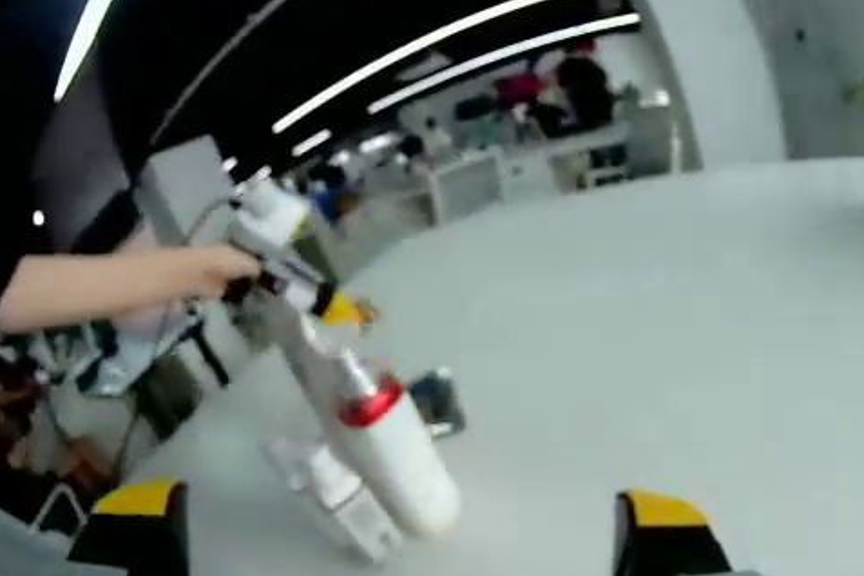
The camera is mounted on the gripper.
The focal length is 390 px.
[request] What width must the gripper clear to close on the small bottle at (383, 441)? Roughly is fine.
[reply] 52 millimeters
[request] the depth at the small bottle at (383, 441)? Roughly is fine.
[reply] 210 millimeters
